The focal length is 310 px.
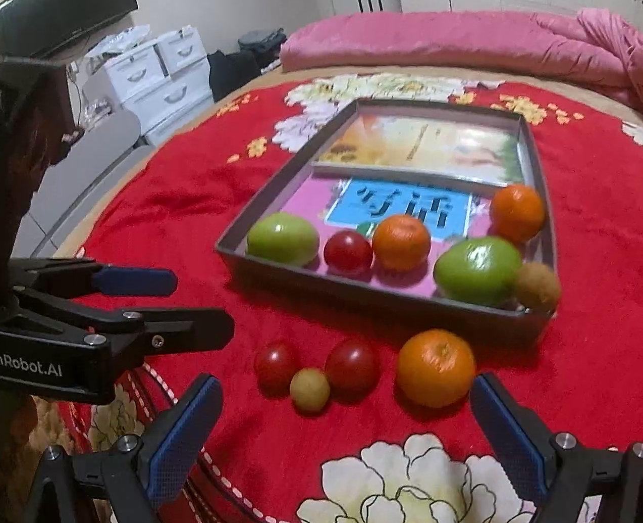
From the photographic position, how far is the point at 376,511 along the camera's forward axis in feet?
0.367

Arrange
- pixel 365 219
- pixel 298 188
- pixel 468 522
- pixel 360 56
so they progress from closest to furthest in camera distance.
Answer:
pixel 468 522
pixel 365 219
pixel 298 188
pixel 360 56

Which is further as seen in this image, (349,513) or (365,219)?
(365,219)

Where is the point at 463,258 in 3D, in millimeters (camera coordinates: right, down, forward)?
(78, -3, 157)

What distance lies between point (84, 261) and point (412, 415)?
0.728 feet

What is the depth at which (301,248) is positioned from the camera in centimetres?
20.6

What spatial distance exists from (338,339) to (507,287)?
0.103 meters

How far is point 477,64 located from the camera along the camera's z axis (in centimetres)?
53.7

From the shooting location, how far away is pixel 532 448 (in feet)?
0.185

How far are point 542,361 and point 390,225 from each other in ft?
0.416

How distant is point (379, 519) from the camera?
10.9 cm

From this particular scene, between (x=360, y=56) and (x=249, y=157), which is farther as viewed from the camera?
(x=360, y=56)

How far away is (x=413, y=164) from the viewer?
272 mm

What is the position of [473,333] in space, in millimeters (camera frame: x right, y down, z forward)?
(85, 40, 156)

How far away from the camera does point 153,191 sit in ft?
1.285

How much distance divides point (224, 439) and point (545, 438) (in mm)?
167

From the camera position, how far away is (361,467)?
0.130 meters

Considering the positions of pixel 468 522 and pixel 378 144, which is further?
pixel 378 144

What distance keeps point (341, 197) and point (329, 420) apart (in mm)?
191

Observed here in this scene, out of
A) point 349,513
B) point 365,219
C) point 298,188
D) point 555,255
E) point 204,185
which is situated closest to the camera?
point 349,513

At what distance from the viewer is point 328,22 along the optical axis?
2.400 ft

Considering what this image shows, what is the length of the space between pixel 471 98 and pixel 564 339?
1.267ft

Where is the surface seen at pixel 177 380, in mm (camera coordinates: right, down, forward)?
(-102, 80, 188)
